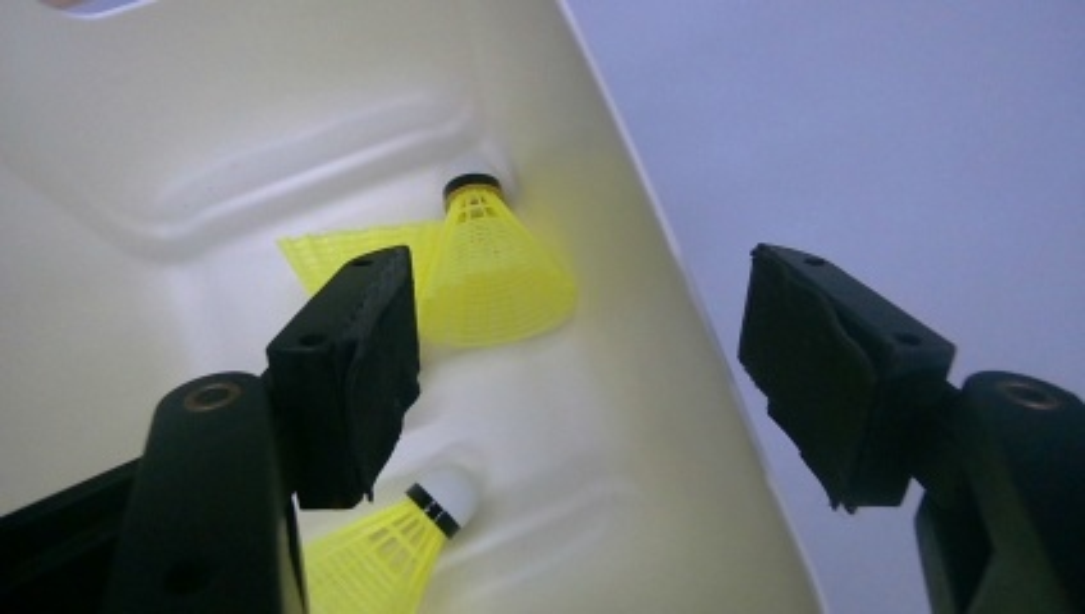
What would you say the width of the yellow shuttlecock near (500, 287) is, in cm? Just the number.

5.0

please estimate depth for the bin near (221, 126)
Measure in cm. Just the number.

26.2

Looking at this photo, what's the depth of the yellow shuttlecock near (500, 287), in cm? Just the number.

22.8

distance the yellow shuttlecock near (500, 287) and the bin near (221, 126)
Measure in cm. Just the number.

16.0

